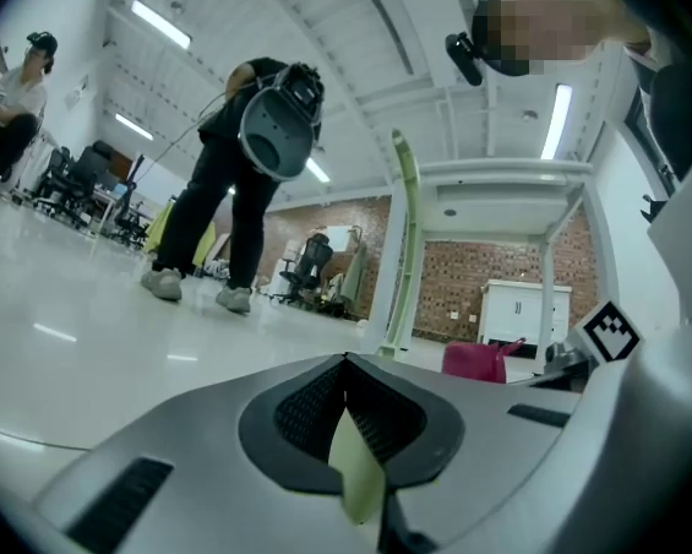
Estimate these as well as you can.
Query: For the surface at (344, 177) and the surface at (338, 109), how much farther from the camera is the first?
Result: around 1.55 meters
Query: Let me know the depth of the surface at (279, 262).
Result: around 3.88 meters
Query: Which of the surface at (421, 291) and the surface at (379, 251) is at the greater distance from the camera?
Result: the surface at (379, 251)
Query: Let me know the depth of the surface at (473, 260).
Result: around 2.37 meters
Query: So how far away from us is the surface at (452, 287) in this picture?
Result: around 2.44 meters
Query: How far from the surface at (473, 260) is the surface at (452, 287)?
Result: around 0.50 meters
